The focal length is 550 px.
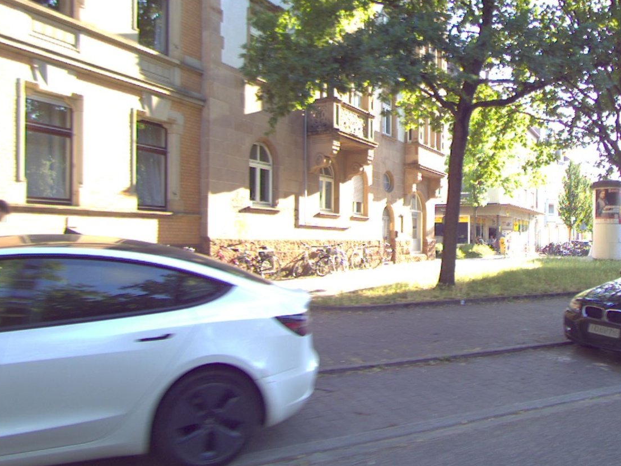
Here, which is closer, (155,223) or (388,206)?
(155,223)

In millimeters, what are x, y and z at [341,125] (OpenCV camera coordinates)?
(1097, -3582, 19021)

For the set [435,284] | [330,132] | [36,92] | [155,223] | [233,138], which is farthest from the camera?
[330,132]

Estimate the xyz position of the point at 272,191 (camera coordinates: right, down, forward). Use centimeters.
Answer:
(-114, -122, 1731)

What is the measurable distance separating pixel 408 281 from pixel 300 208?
5375 mm

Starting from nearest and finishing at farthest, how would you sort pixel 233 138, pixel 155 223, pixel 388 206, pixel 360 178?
pixel 155 223 < pixel 233 138 < pixel 360 178 < pixel 388 206

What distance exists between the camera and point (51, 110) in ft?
39.8

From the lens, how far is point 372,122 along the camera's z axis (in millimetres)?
23955

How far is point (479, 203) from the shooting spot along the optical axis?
45416 mm

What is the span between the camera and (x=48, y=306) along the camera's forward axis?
11.2 feet

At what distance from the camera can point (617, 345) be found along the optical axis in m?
6.30

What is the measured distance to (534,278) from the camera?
1424 cm

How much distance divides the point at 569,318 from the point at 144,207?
9.81 metres

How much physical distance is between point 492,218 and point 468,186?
37.6 ft

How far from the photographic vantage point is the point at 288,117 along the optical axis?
58.8 feet

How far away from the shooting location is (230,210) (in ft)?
51.1

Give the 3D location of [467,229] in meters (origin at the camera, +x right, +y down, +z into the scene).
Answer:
(13.48, -0.28, 46.21)

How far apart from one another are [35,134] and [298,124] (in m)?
8.56

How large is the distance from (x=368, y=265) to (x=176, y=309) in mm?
18236

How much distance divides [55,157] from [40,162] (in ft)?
1.44

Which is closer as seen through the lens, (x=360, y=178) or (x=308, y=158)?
(x=308, y=158)

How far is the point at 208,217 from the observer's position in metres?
14.8

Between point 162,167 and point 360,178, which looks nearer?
point 162,167
